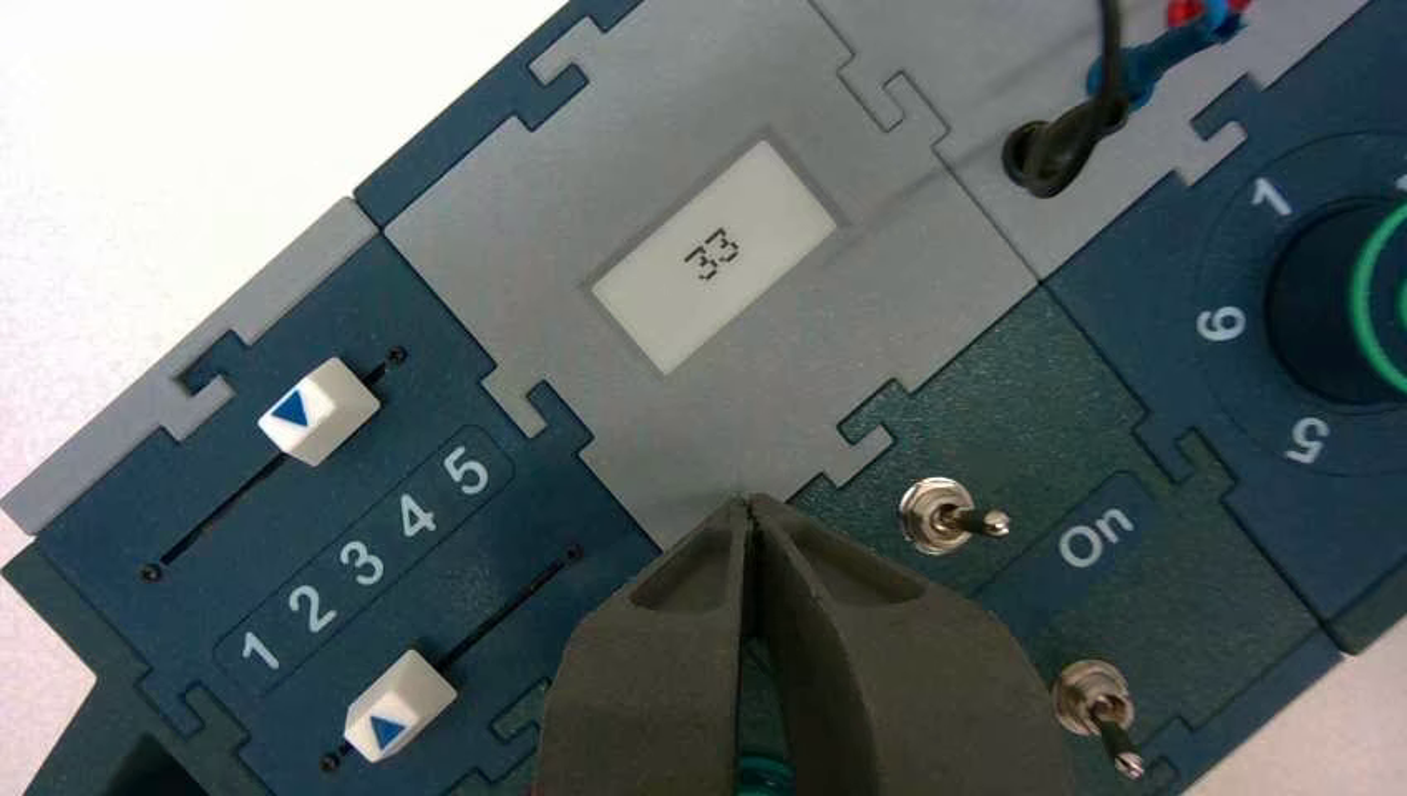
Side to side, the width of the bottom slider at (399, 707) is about 1.4 cm.
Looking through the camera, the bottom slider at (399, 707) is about 14.3 cm away.
